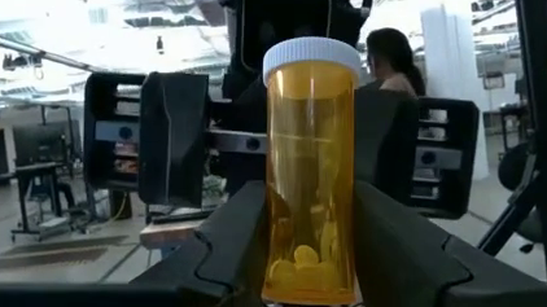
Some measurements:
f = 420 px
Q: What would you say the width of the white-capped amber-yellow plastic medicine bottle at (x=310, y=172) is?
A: 2.0 centimetres
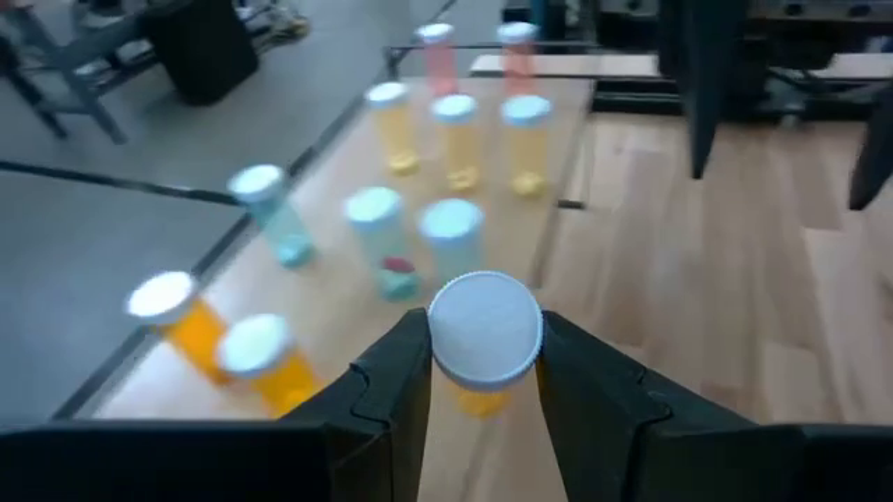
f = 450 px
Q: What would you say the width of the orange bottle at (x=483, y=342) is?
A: 2.5 centimetres
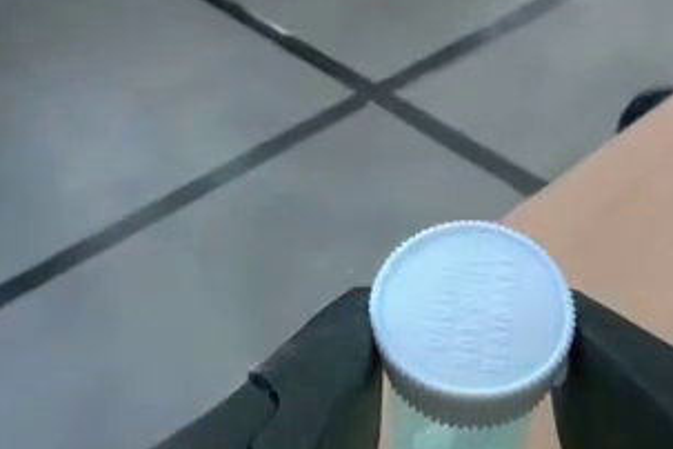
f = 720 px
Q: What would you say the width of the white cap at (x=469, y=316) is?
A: 2.5 centimetres
